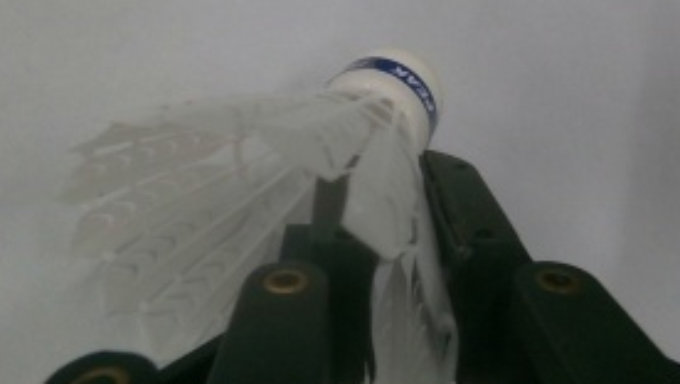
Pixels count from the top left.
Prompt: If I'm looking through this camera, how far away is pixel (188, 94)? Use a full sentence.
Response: From the viewpoint of this photo, pixel (188, 94) is 12.4 cm away.

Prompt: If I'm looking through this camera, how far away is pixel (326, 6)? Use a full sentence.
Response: From the viewpoint of this photo, pixel (326, 6) is 15.2 cm away.

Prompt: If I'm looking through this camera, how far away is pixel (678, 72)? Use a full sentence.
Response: From the viewpoint of this photo, pixel (678, 72) is 19.4 cm away.

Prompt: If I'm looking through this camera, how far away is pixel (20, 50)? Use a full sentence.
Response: From the viewpoint of this photo, pixel (20, 50) is 11.6 cm away.

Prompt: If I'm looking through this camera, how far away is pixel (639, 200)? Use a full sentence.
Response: From the viewpoint of this photo, pixel (639, 200) is 15.8 cm away.

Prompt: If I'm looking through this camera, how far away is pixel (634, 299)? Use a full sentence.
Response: From the viewpoint of this photo, pixel (634, 299) is 14.1 cm away.

